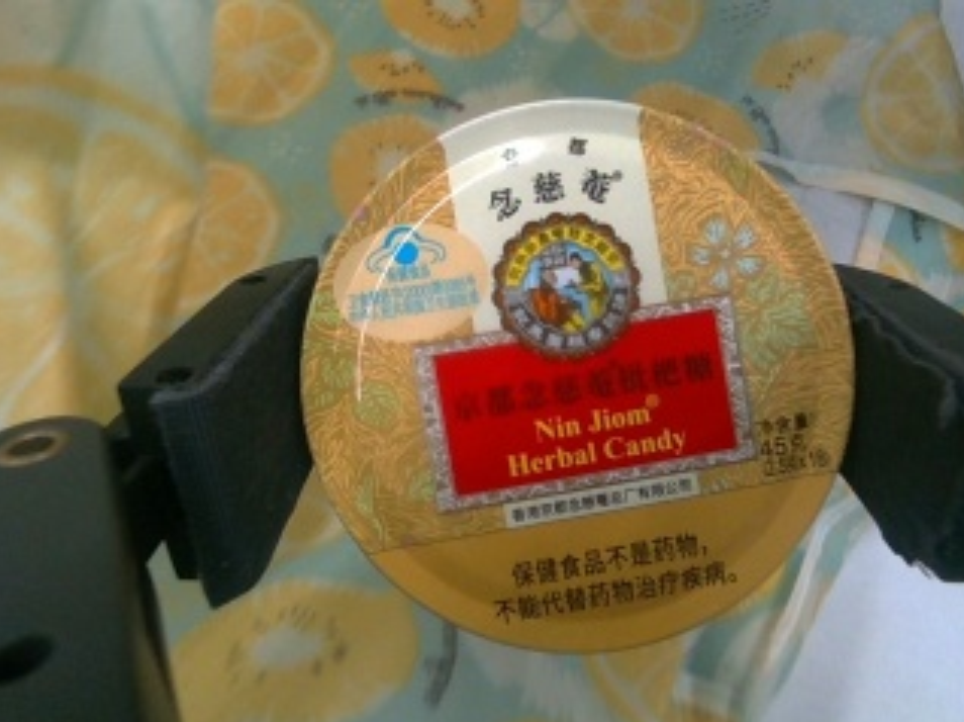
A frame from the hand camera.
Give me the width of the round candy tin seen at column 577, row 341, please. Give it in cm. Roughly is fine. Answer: 7
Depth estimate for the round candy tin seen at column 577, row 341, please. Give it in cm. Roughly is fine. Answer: 8
